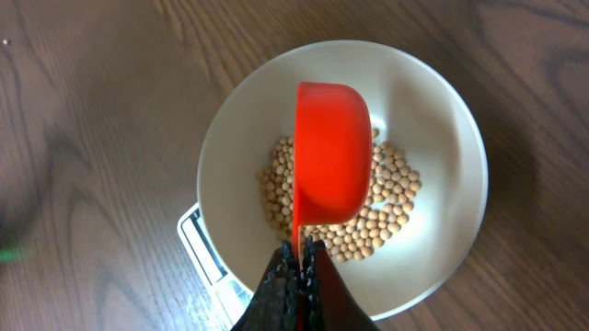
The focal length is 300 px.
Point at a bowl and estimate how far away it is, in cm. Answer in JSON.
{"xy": [442, 119], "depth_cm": 17.6}
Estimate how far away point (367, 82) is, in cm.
20.8
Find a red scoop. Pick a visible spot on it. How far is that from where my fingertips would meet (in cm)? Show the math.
Where the fingertips would meet: pixel (291, 273), depth ≈ 9.5 cm
Red scoop: pixel (332, 157), depth ≈ 10.1 cm
Forward = object depth - fingertip depth = 10.1 - 9.5 = 0.6 cm
Right of the fingertips ≈ 1.4 cm
Down from the fingertips ≈ -3.7 cm
Distance = √(forward² + right² + down²) = √(0.6² + 1.4² + (-3.7)²) = 4.0 cm
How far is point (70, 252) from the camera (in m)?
0.336
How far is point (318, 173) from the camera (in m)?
0.101
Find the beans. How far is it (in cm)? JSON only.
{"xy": [386, 207], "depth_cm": 21.5}
